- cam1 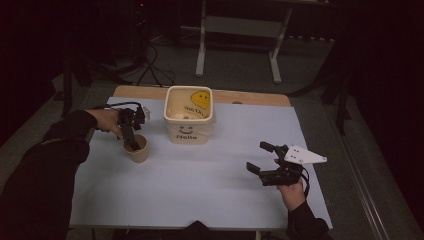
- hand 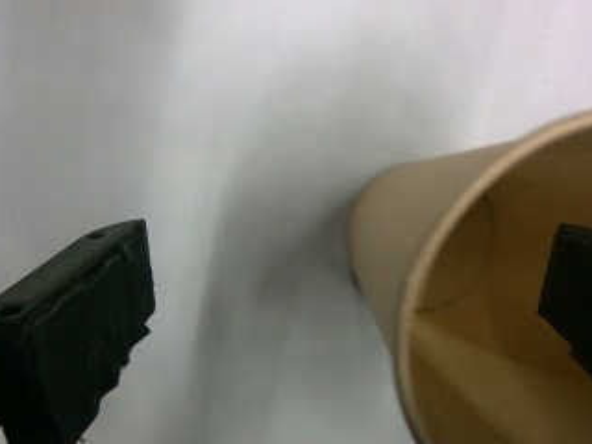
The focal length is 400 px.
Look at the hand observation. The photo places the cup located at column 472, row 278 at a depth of 15 centimetres.
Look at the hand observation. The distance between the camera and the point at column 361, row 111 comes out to 13 centimetres.
